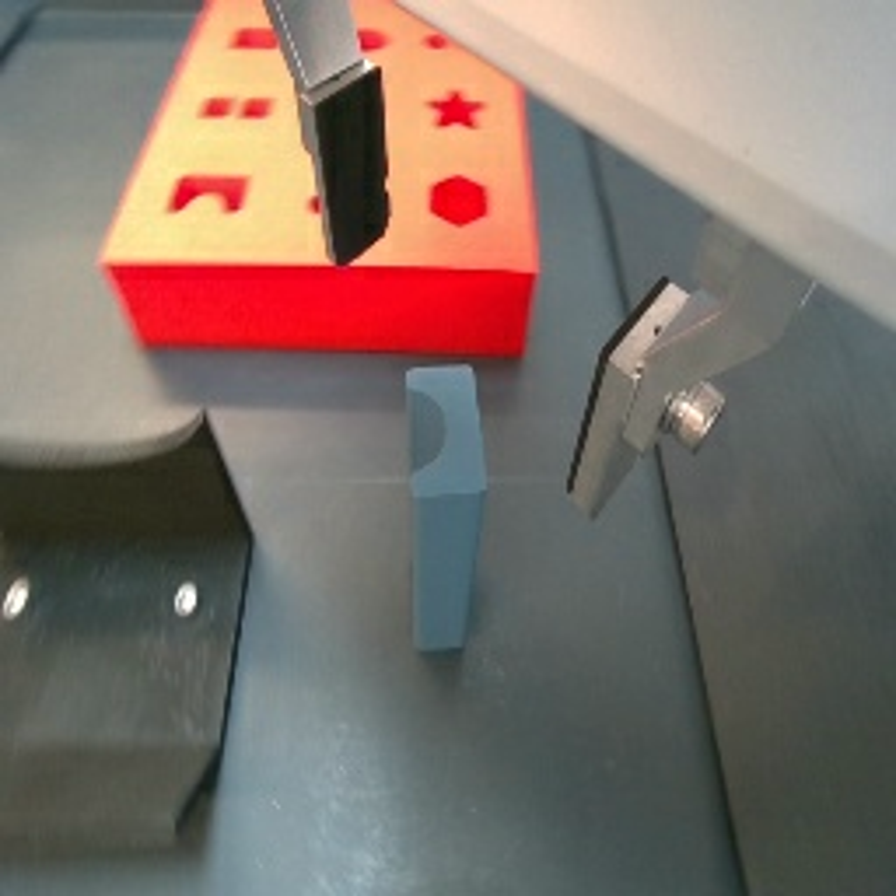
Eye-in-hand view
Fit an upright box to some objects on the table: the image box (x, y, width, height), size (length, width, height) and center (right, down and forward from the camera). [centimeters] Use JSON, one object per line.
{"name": "blue arch block", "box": [406, 364, 80, 287], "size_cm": [3.9, 2.3, 10.0], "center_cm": [-0.3, 2.5, 21.5]}

